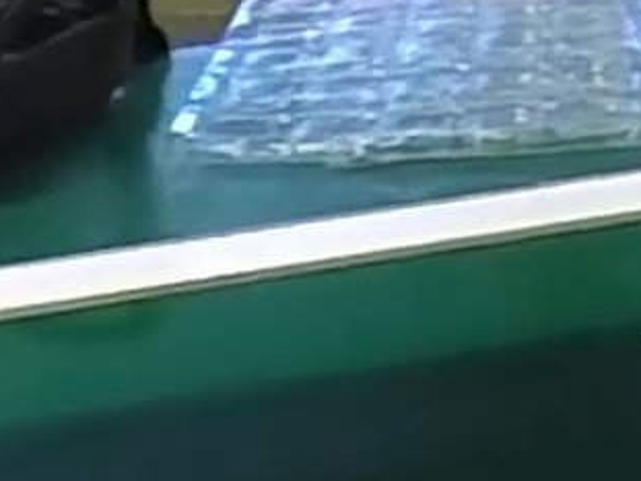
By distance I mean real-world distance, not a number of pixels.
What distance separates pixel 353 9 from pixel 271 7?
63 millimetres

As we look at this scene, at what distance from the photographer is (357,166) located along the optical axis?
826 millimetres

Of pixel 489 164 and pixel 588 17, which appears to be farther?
pixel 588 17

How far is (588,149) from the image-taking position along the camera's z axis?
2.630ft

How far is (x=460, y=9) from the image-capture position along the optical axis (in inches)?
39.67

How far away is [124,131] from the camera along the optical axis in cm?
95.4

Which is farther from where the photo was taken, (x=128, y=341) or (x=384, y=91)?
(x=128, y=341)

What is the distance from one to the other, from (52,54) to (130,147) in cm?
9.5

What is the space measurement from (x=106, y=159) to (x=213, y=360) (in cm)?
18.1

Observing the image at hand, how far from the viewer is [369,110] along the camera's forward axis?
2.830ft

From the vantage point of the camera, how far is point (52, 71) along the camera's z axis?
87.2cm

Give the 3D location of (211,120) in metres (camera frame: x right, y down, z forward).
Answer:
(-0.062, -0.068, 0.865)

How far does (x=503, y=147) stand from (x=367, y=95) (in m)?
0.102

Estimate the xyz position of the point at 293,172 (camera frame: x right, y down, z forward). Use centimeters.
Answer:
(-1.5, -3.8, 84.8)

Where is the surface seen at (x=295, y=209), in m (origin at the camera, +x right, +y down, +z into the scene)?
(-0.014, -0.017, 0.851)

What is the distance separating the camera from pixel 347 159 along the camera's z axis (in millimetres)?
827

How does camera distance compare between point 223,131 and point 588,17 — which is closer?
point 223,131

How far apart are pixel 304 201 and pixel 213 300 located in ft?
0.595

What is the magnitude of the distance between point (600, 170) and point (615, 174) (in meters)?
0.013

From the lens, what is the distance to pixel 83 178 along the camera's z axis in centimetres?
91.3

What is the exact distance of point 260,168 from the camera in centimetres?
85.1
